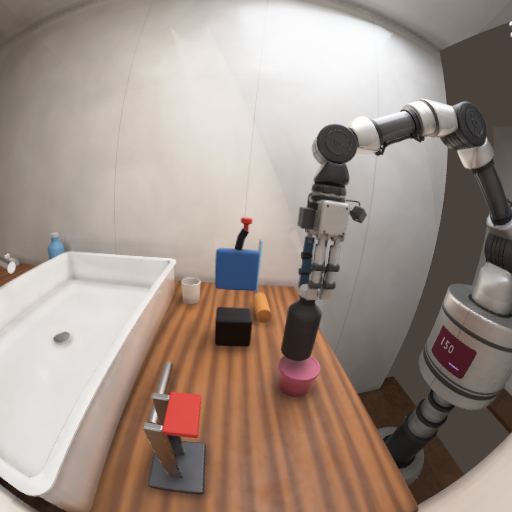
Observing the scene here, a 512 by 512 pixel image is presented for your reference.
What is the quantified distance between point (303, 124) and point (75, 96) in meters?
1.137

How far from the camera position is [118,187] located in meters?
0.866

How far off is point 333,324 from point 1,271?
1.955 metres

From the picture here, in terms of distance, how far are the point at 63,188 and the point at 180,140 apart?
2.149 ft

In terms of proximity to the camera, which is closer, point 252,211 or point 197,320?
point 197,320

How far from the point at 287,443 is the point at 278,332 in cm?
38.9

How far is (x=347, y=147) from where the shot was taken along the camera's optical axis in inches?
12.75

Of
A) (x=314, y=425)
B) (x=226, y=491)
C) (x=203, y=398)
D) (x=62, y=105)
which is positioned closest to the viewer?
(x=226, y=491)

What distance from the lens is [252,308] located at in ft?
2.754

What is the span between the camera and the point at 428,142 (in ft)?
3.037

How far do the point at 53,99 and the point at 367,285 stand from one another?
1.987m

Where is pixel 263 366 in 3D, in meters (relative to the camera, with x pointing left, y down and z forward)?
(-0.019, 0.285, 0.546)

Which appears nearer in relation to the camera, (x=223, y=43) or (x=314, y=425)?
(x=314, y=425)

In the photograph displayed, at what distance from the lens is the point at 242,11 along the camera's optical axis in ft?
2.148

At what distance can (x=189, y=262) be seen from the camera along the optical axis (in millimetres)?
1000

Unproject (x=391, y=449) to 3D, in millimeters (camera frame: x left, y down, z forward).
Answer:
(-551, 787, 580)

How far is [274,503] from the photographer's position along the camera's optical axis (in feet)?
0.679

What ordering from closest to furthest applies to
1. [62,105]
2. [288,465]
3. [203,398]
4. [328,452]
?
[288,465]
[328,452]
[203,398]
[62,105]

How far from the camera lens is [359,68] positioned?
79.0 cm

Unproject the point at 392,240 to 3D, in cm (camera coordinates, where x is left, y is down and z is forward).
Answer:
(-72.4, -8.2, 107.1)

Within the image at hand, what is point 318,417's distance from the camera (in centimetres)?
39.1

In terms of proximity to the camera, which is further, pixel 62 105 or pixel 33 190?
pixel 33 190

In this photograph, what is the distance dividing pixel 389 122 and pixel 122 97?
1.059 meters
